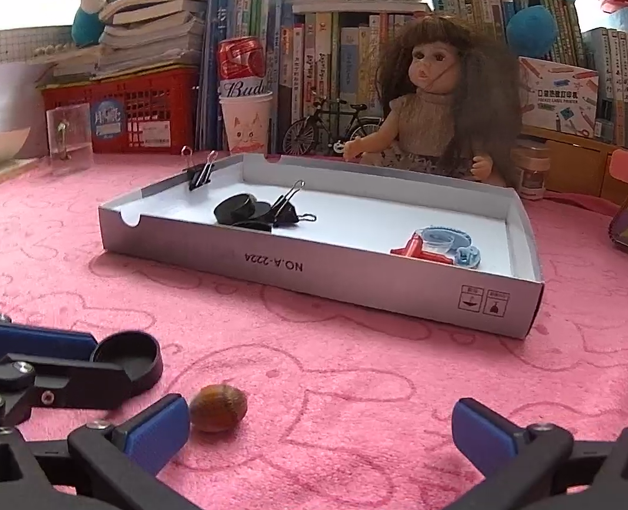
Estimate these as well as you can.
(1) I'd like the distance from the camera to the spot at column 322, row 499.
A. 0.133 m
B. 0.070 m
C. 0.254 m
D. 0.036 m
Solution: A
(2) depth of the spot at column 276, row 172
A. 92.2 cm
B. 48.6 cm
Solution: B
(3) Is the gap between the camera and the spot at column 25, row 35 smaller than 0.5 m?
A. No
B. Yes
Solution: A
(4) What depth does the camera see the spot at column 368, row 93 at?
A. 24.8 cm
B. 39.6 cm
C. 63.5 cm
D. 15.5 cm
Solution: C
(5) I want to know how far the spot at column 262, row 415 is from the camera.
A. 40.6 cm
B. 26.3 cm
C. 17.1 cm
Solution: C
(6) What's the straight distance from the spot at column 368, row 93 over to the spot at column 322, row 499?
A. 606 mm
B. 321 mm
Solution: A
